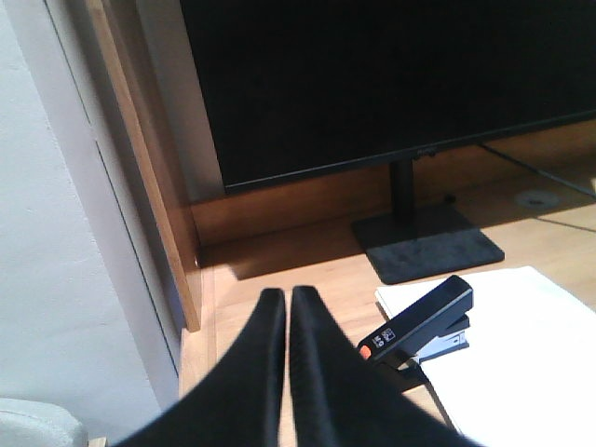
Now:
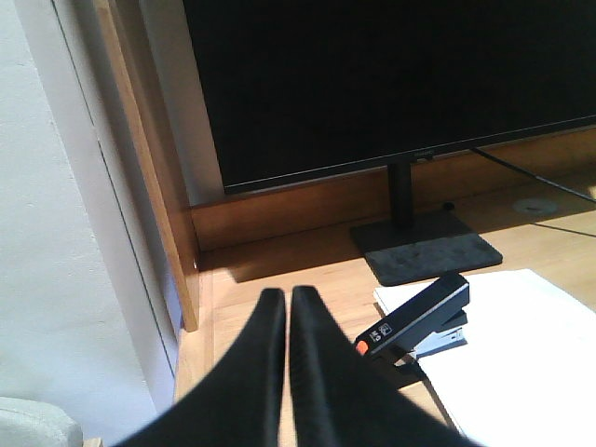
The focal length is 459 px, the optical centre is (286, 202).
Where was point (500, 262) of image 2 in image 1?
[502, 258]
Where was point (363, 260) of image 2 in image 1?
[365, 256]
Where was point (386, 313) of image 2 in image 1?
[388, 315]
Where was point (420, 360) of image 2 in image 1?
[423, 364]
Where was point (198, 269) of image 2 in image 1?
[199, 266]
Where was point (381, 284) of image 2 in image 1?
[382, 282]
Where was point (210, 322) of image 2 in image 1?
[213, 321]
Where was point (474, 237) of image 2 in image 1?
[475, 233]
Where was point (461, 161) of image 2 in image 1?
[463, 153]
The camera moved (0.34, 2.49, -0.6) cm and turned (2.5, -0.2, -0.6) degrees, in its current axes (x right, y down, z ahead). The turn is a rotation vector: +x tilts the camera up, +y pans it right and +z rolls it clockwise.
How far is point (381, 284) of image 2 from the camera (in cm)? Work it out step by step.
Match in image 1: (382, 282)
Lens distortion: small
Without the rotation = (382, 282) rotated by (-2.5, 0.2, 0.6) degrees = (384, 304)
Shift in y = 304 − 284 = 20 px
Pixels from centre = 304 − 202 = 102 px
Depth = (focal length × move down − pixels from centre × move ahead) ÷ shift = (459 × 2.49 − 102 × (-0.6)) ÷ 20 = (1142.91 − (-61.2)) ÷ 20 = 1204.11 ÷ 20 = 60.2 cm
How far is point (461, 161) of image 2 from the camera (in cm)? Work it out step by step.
Match in image 1: (463, 153)
Lens distortion: small
Without the rotation = (463, 153) rotated by (-2.5, 0.2, 0.6) degrees = (465, 175)
Shift in y = 175 − 161 = 14 px
Pixels from centre = 175 − 202 = -27 px
Depth = (focal length × move down − pixels from centre × move ahead) ÷ shift = (459 × 2.49 − (-27) × (-0.6)) ÷ 14 = (1142.91 − 16.2) ÷ 14 = 1126.71 ÷ 14 = 80.5 cm
